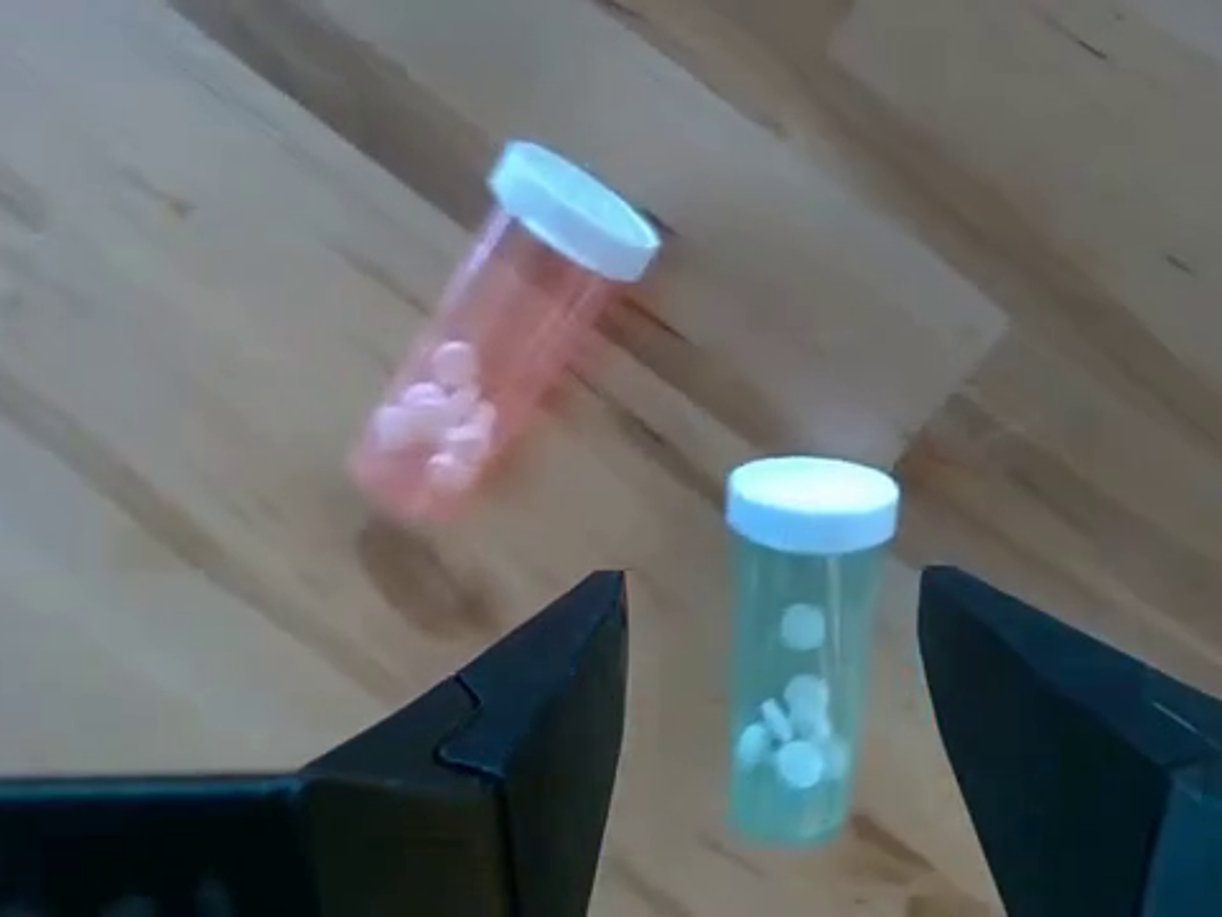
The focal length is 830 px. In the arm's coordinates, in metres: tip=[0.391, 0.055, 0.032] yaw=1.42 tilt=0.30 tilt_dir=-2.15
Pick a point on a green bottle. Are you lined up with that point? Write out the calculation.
Green bottle: pixel (800, 645)
Spot straight below the gripper: (811, 558)
Offset right in the image ≈ -0.003 m
Offset up in the image ≈ -0.021 m
Image right, in the arm's axes = (cos(yaw), sin(yaw)) = (cos(1.42), sin(1.42)) = (0.150, 0.989)
Image up, in the arm's axes = (-sin(yaw), cos(yaw)) = (-0.989, 0.150)
Move = offset right · image right + offset up · image up = -0.003 · (0.150, 0.989) + (-0.021) · (-0.989, 0.150) = (0.020, -0.006) m
New position = tip + move = (0.391, 0.055) + (0.020, -0.006) = (0.411, 0.049) m
Length of the move = √(0.020² + (-0.006)²) = 0.021 m
Lined up (within 0.02 m)? 0.021 ≥ 0.02, so no
